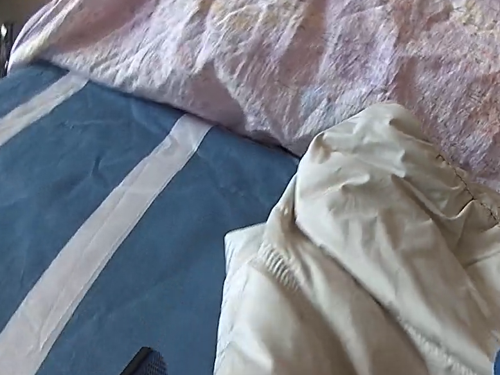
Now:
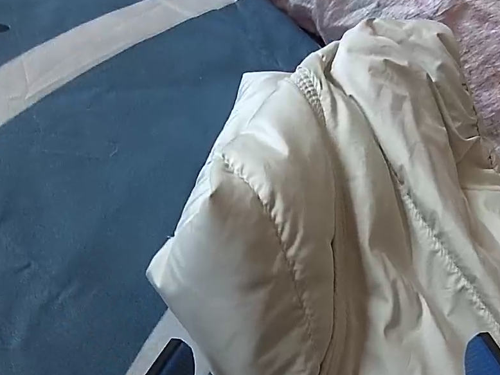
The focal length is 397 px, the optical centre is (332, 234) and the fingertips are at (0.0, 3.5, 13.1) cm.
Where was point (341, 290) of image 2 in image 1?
out of view
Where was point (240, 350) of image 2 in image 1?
out of view
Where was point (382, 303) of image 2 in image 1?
out of view
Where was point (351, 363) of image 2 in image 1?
out of view
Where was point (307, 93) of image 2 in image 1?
[277, 271]
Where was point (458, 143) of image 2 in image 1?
[449, 225]
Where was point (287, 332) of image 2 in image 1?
out of view
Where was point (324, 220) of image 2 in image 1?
out of view
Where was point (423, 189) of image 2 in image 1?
[418, 316]
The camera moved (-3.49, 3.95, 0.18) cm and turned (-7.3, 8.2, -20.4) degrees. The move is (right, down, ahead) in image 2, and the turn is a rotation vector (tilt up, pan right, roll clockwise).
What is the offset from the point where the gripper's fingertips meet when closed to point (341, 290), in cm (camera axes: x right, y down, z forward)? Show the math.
Same point in image 1: out of view, so can't triangulate
Depth ≈ 13.7 cm
Right of the camera = (x - centre x) · depth / focal length = (341 - 332) · 13.7 / 397 = 0.3 cm
Down from the camera = (y - centre y) · depth / focal length = (290 - 234) · 13.7 / 397 = 1.9 cm
Offset = (right, down, depth) - fingertips = (0.3, 1.9, 13.7) - (0.0, 3.5, 13.1) = (0.3, -1.6, 0.6) cm
Would closing now pinch that exact spot? maybe
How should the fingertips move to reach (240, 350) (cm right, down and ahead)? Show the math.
Same point in image 1: out of view, so can't triangulate
Depth ≈ 11.3 cm
Right of the camera ≈ -2.7 cm
Down from the camera ≈ 3.5 cm
Offset = (right, down, depth) - fingertips = (-2.7, 3.5, 11.3) - (0.0, 3.5, 13.1) = (-2.7, 0.0, -1.8) cm
Would closing now pinch that exact spot? maybe
